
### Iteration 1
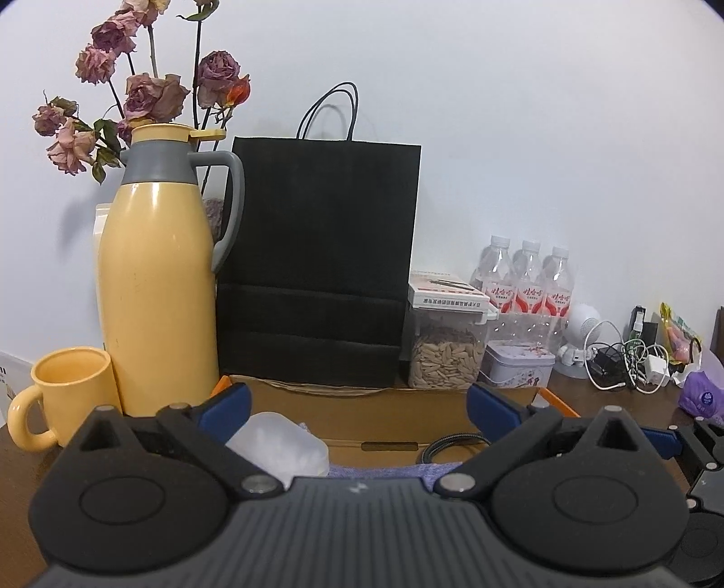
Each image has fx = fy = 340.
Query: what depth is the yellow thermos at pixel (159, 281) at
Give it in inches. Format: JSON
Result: {"answer_in": 11.0}
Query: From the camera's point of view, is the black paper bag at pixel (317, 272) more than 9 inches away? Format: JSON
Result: {"answer": true}

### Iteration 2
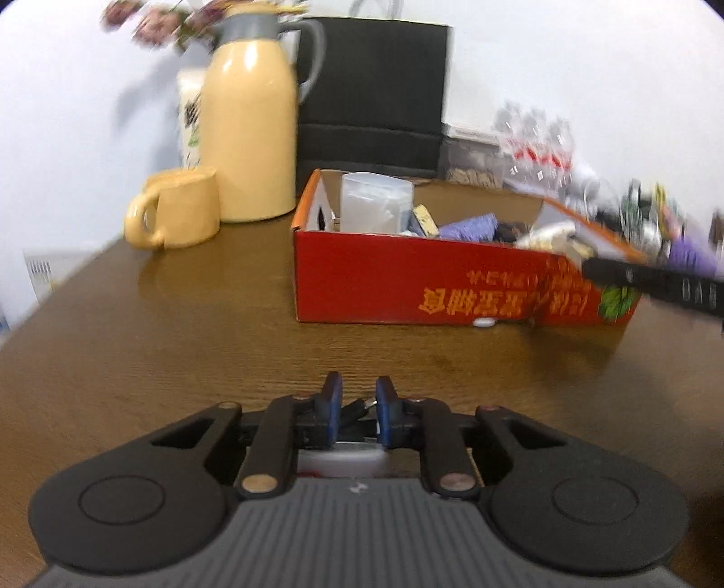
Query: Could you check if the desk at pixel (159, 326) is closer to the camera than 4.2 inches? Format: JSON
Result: {"answer": false}
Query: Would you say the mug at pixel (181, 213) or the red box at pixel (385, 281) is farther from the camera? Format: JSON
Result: {"answer": "mug"}
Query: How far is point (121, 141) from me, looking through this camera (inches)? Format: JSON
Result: {"answer_in": 22.6}

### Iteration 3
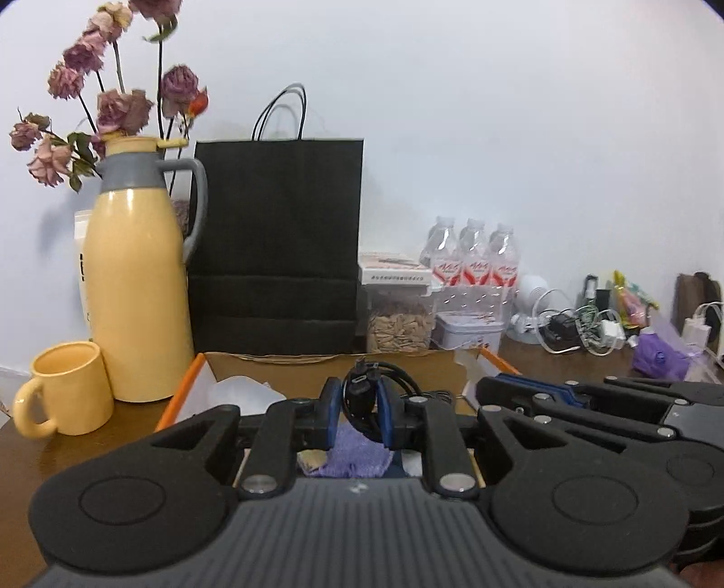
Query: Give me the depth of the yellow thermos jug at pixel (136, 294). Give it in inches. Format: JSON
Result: {"answer_in": 12.2}
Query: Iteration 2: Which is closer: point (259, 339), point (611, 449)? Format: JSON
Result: {"answer": "point (611, 449)"}
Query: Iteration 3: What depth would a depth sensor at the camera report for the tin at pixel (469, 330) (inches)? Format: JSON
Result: {"answer_in": 20.1}
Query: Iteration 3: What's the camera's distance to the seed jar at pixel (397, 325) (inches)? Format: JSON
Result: {"answer_in": 19.5}
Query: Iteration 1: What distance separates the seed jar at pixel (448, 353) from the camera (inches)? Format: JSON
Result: {"answer_in": 17.2}
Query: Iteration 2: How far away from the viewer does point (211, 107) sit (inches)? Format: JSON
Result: {"answer_in": 13.6}
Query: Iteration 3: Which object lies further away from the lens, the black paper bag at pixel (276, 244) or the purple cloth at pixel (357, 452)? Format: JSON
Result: {"answer": "black paper bag"}
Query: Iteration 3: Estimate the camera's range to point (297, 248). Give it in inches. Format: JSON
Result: {"answer_in": 18.4}
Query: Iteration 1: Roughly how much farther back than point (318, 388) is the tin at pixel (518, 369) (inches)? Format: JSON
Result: {"answer_in": 5.4}
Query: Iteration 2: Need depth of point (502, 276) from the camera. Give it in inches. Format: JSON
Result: {"answer_in": 8.9}
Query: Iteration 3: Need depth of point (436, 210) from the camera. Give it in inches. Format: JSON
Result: {"answer_in": 23.3}
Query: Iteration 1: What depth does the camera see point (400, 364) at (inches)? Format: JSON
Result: {"answer_in": 19.2}
